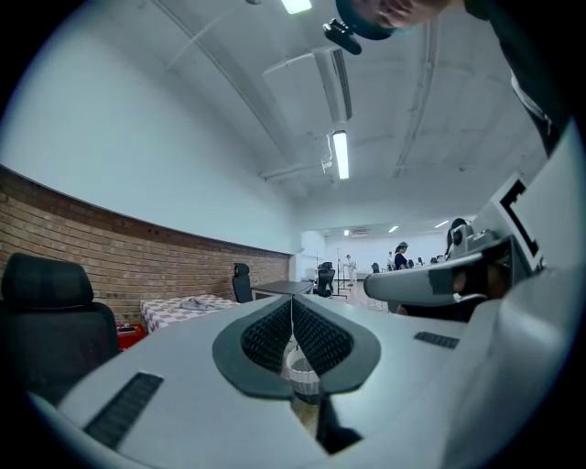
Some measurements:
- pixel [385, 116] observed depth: 1.61m
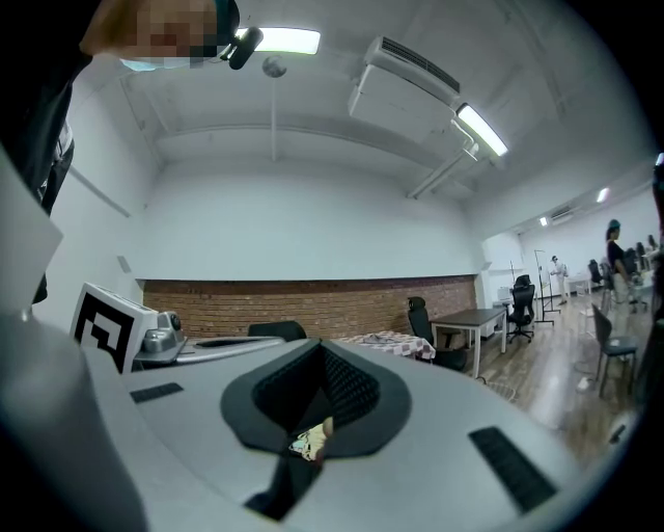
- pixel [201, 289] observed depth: 1.44m
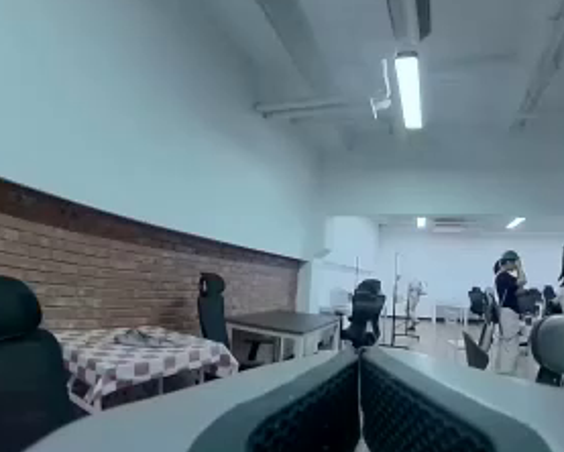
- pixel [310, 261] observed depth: 4.29m
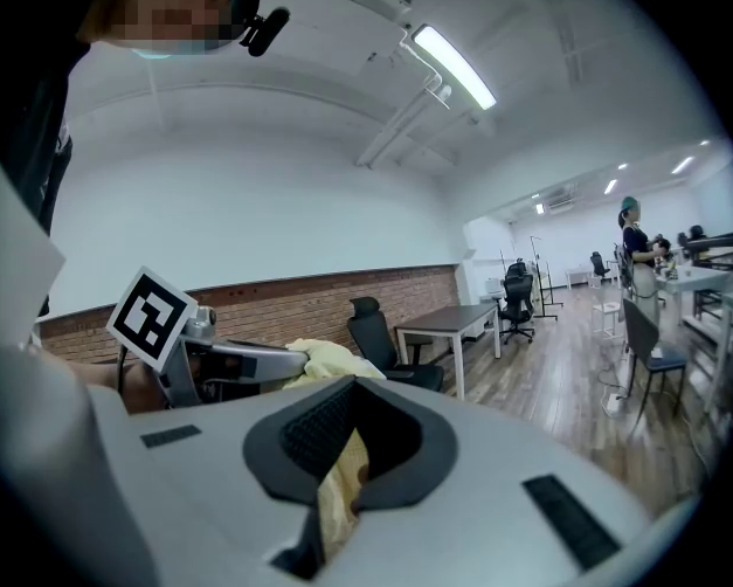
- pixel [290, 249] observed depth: 1.35m
